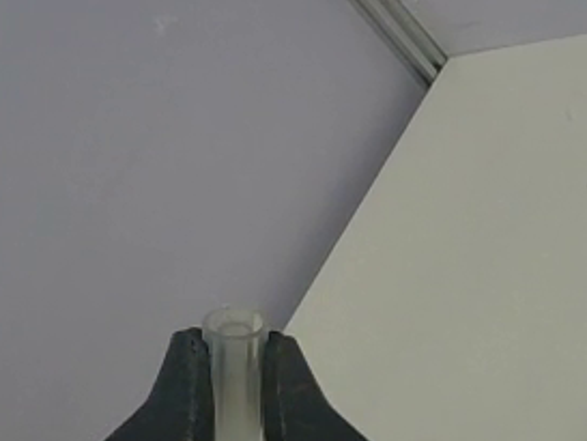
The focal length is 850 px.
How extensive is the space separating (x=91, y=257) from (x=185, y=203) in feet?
0.358

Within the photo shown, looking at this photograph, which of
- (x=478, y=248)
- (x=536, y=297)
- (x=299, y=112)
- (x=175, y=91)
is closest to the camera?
(x=536, y=297)

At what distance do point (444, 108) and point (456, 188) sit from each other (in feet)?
0.441

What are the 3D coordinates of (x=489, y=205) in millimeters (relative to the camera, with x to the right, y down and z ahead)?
(171, -13, 751)

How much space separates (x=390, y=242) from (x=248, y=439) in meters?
0.679

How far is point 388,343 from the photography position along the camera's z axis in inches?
28.51

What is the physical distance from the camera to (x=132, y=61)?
2.558ft

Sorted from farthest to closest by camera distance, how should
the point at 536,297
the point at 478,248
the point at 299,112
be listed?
the point at 299,112 → the point at 478,248 → the point at 536,297

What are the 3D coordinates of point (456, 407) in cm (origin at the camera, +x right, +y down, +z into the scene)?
(12.1, 13.9, 62.8)

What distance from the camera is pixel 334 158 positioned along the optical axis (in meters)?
0.921

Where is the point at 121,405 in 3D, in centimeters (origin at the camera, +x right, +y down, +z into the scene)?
(-16.3, 17.5, 78.4)

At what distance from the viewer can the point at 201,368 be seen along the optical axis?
12.3 cm

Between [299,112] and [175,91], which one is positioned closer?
[175,91]

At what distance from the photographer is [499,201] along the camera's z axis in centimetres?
74.4

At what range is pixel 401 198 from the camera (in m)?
0.847

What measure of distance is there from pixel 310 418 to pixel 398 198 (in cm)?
75.7

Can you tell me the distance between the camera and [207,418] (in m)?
0.115

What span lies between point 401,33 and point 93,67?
358 millimetres

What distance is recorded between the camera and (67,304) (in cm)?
75.0

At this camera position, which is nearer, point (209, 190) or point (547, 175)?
point (547, 175)

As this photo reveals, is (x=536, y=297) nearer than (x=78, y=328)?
Yes

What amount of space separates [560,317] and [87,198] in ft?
1.362

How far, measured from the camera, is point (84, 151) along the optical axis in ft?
2.478
